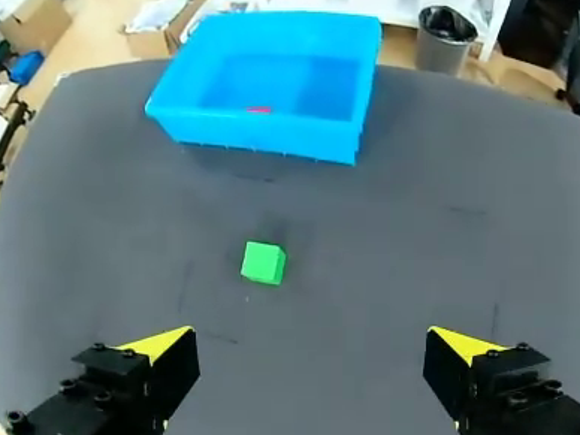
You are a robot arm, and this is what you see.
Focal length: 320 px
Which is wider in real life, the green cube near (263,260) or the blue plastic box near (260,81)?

blue plastic box

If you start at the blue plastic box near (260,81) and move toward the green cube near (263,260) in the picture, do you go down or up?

down

